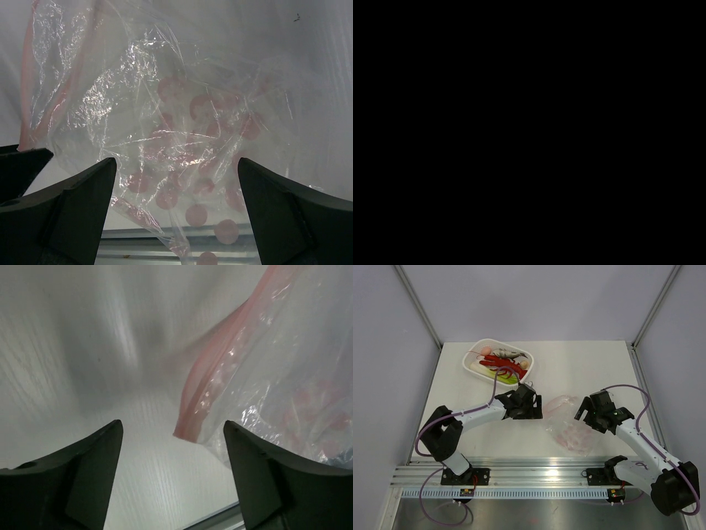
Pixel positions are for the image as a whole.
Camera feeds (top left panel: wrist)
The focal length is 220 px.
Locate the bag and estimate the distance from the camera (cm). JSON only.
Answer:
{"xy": [182, 138], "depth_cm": 22.9}

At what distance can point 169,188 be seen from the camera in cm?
26.4

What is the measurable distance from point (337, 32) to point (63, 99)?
0.275m

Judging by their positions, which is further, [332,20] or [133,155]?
[133,155]

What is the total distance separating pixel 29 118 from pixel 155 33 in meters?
0.208

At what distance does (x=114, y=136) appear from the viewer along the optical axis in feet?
0.847

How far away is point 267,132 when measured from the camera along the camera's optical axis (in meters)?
0.197

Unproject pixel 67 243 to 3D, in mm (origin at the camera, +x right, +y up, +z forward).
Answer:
(-44, -44, 85)

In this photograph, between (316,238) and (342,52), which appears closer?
(316,238)

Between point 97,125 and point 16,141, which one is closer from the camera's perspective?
point 97,125

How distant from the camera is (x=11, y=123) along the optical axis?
31.5 centimetres

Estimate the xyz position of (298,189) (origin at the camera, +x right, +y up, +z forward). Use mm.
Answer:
(50, -23, 90)

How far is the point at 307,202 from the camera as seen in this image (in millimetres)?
73

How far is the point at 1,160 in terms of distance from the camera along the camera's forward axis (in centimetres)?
20.2

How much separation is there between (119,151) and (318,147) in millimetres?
210

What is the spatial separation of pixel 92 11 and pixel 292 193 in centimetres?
22.6

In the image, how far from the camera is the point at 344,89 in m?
0.164

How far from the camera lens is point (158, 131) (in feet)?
0.772
